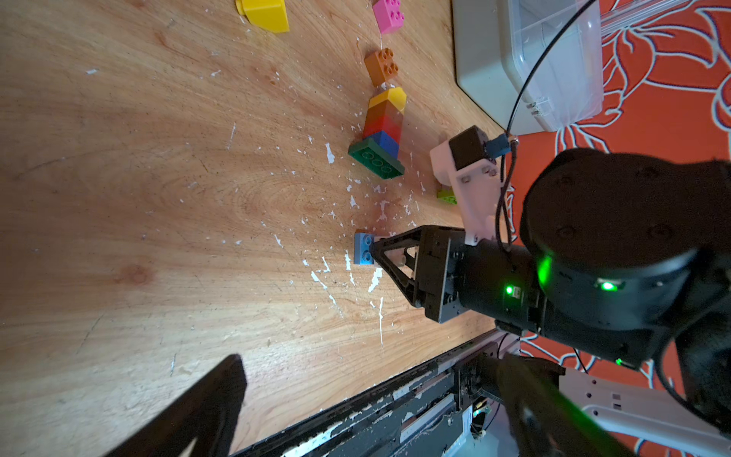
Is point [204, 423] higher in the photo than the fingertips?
no
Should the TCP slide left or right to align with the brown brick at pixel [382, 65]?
right
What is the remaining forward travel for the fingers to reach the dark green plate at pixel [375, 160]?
21.9 centimeters
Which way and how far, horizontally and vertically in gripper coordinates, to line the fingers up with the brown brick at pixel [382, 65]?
1.5 centimeters right and 10.5 centimeters up
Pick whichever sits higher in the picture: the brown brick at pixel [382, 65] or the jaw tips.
the brown brick at pixel [382, 65]
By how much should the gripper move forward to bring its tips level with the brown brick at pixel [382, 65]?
29.3 centimeters
